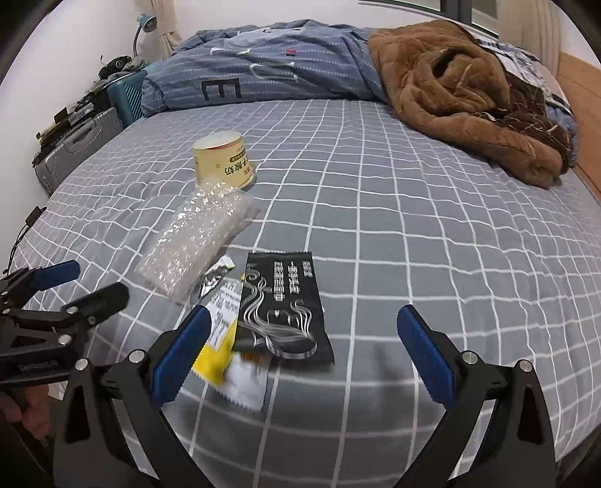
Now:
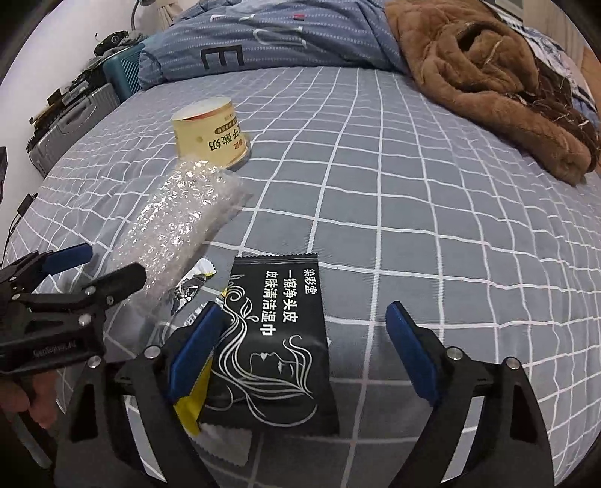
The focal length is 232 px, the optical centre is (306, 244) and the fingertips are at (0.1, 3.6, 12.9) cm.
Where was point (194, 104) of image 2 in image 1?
[208, 136]
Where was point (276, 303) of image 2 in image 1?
[284, 281]
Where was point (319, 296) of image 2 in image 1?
[314, 279]
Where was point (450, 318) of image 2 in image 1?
[417, 292]
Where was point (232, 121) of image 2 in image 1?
[242, 152]
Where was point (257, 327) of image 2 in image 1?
[270, 295]
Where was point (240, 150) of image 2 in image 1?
[248, 176]
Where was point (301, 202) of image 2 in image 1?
[298, 214]
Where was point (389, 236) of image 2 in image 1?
[366, 236]
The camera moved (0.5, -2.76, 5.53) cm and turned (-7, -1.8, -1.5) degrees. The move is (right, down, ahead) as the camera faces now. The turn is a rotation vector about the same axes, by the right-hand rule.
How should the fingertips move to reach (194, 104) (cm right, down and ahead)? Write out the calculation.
Match in image 1: (208, 136)
Lens distortion: too large to triangulate
Estimated depth ≈ 19.4 cm
Right of the camera ≈ -12.0 cm
Down from the camera ≈ -15.0 cm
From the fingertips = (right, down, depth) - fingertips = (-12.0, -15.0, 19.4) - (0.1, 3.6, 12.9) = (-12.1, -18.6, 6.5) cm
Would the fingertips close on that exact spot? no
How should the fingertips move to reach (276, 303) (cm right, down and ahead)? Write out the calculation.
Match in image 1: (284, 281)
Lens distortion: small
Without the rotation = (284, 281) rotated by (7, 1.8, 1.5) degrees = (291, 252)
Shift in y = 252 - 303 = -51 px
Pixels from centre = 252 - 244 = 8 px
Depth = (focal length * move down - pixels from centre * move ahead) / shift = (232 * (-2.76) - 8 * 5.53) / (-51) = (-640.32 - 44.24) / (-51) = -684.56 / (-51) = 13.4 cm
Right of the camera = (x - centre x) * depth / focal length = (276 - 306) * 13.4 / 232 = -1.7 cm
Down from the camera = (y - centre y) * depth / focal length = (303 - 244) * 13.4 / 232 = 3.4 cm
From the fingertips = (right, down, depth) - fingertips = (-1.7, 3.4, 13.4) - (0.1, 3.6, 12.9) = (-1.8, -0.2, 0.5) cm
Would the fingertips close on that exact spot? maybe
